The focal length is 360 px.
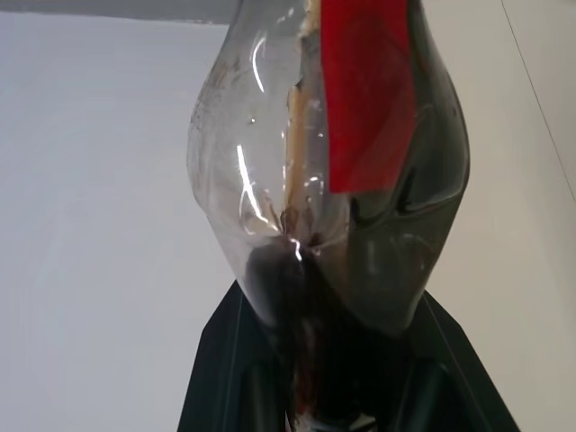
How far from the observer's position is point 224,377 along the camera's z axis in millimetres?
60

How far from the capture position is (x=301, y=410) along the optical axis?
67mm

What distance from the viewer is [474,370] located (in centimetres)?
6.4

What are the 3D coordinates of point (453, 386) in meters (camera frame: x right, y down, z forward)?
(0.029, 0.030, 0.062)

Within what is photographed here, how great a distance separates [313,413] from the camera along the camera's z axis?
67mm

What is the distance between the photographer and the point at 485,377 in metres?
0.06

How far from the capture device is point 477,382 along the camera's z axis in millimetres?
62

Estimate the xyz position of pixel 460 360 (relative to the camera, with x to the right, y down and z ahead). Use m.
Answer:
(0.032, 0.027, 0.065)

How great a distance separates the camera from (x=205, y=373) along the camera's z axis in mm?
62

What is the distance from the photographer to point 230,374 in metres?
0.06

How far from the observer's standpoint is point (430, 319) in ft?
0.24
